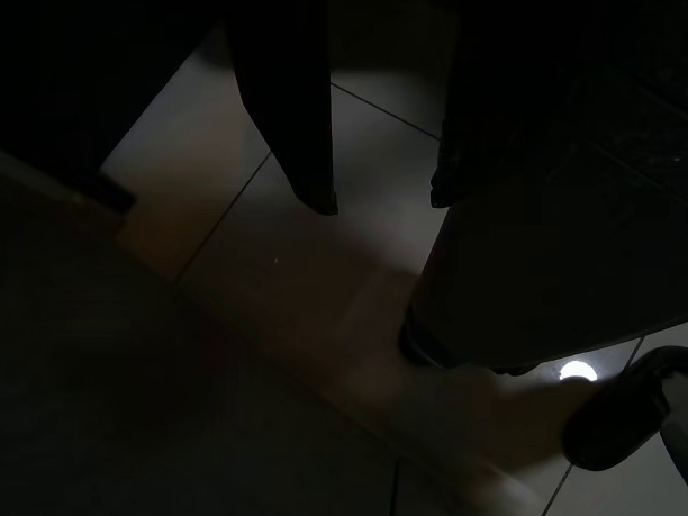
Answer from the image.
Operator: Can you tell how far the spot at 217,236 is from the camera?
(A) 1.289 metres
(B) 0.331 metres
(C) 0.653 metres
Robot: (C)
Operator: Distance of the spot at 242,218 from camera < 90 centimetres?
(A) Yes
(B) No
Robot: (A)
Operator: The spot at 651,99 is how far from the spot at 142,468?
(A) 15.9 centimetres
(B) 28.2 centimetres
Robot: (A)
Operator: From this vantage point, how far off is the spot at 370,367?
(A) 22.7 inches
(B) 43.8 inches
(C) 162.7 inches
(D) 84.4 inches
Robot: (A)
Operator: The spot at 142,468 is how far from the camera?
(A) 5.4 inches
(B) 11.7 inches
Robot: (A)
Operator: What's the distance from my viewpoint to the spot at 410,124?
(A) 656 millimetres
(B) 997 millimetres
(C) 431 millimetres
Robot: (A)
